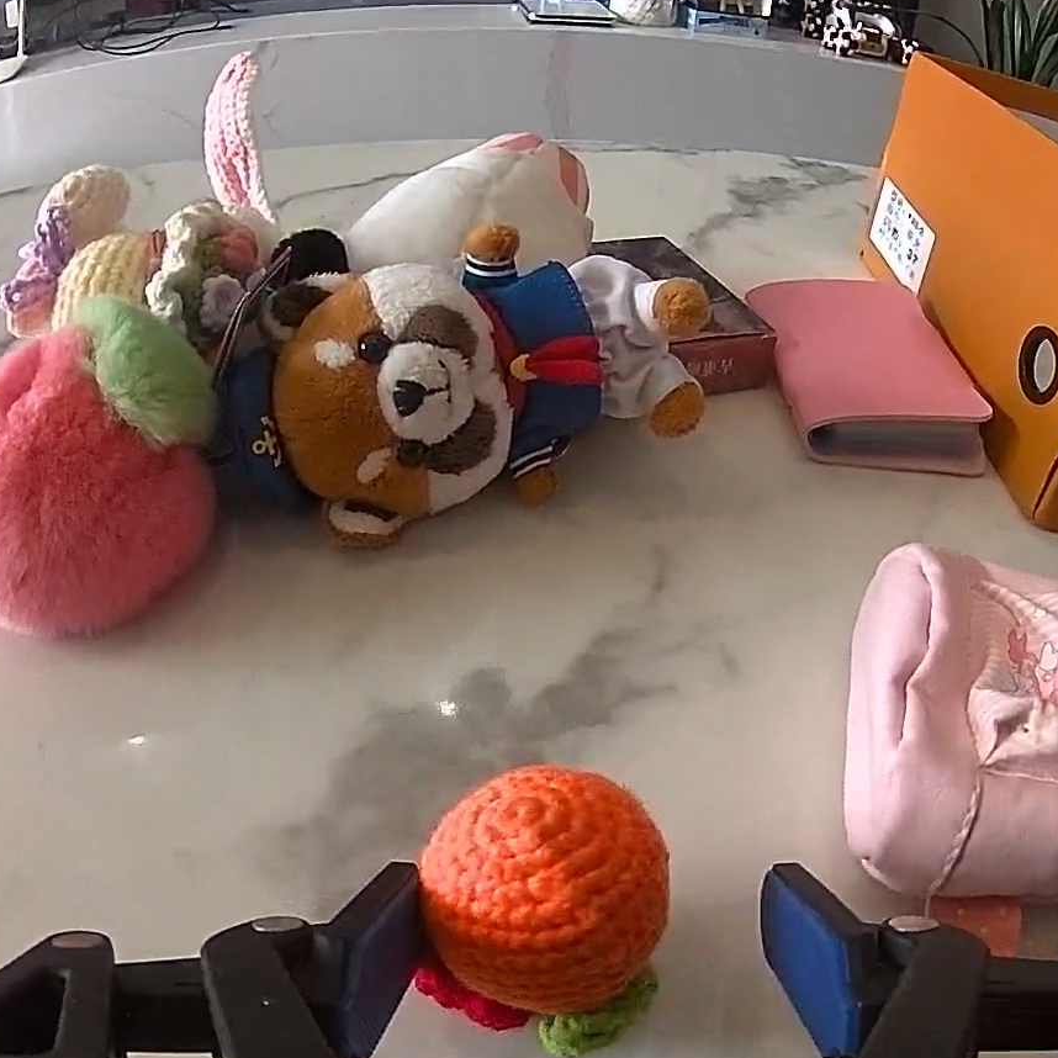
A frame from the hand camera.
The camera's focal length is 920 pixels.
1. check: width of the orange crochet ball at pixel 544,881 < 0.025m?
nope
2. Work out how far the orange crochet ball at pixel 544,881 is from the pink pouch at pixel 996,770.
0.100m
